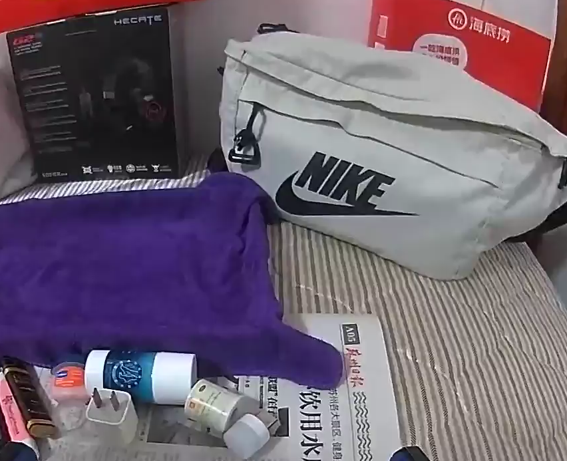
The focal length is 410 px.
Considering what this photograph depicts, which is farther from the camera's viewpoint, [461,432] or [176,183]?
[176,183]

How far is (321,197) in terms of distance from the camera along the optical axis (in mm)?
410

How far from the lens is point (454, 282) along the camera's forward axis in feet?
1.341

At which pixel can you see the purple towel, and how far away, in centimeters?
[106, 270], 36.3 centimeters

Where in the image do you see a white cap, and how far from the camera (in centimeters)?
(247,434), 22.8 centimeters

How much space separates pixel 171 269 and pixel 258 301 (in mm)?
109

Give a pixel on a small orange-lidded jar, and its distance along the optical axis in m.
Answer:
[68,380], 0.242 m

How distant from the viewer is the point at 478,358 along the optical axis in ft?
1.052

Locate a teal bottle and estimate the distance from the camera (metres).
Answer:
(140,376), 0.239 metres

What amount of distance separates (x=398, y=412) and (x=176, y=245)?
25.9 cm

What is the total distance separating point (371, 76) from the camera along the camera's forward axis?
1.286ft

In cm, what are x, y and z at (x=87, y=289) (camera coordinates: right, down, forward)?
(-17.7, 4.9, 33.8)

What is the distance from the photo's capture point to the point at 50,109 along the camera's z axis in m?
0.455

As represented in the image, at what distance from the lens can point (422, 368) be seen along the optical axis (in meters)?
0.306

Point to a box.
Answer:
(100, 97)

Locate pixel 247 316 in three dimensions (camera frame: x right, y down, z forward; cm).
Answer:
(-2.8, 6.6, 31.0)

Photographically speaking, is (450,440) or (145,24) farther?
(145,24)

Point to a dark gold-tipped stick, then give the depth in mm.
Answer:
[30, 403], 226 mm

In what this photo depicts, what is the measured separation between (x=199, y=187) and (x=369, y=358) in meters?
0.254

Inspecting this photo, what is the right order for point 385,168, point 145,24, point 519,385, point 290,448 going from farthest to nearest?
1. point 145,24
2. point 385,168
3. point 519,385
4. point 290,448

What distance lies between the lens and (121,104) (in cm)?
46.5

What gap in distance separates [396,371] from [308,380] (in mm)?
76

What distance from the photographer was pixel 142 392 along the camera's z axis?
23.8 cm
